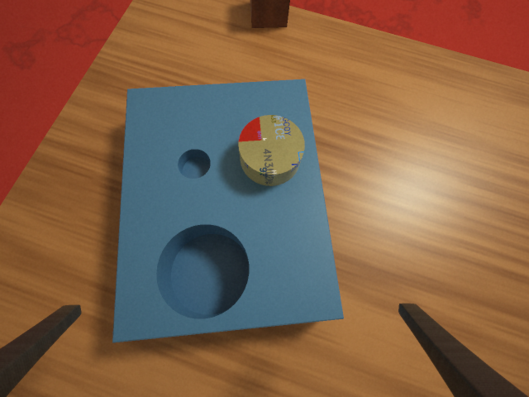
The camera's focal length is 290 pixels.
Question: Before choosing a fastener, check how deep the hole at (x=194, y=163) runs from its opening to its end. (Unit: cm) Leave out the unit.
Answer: 1

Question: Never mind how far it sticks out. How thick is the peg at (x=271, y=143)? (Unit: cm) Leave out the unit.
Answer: 3

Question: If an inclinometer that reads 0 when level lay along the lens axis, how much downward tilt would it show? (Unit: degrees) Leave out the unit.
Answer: 72

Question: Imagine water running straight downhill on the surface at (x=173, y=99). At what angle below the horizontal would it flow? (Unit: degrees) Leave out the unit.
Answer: 0

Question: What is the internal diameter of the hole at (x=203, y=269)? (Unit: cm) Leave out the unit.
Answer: 4

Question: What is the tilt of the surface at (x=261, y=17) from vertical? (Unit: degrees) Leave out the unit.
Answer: 0

